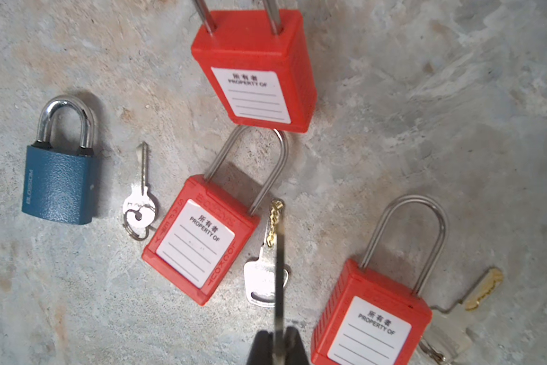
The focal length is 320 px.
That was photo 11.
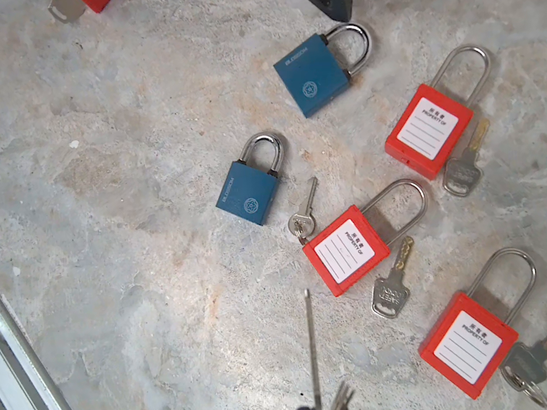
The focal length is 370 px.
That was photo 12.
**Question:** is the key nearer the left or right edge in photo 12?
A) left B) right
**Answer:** B)

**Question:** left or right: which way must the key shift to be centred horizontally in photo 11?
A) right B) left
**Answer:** A)

